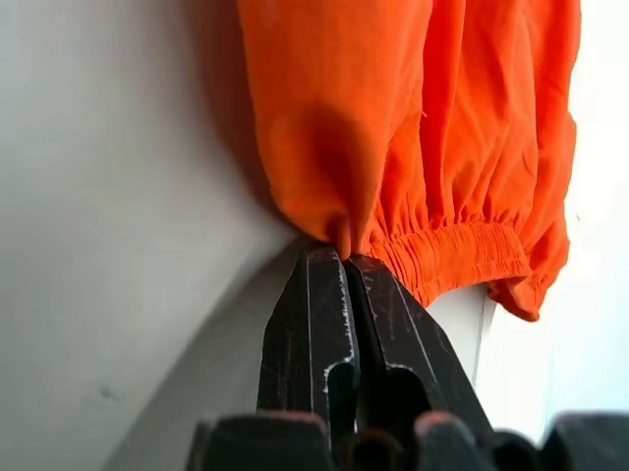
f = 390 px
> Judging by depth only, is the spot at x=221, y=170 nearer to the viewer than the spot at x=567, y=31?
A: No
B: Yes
B
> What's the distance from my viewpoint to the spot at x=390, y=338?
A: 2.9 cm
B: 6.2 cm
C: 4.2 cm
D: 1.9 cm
B
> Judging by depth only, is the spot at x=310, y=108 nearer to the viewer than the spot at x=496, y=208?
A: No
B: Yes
B
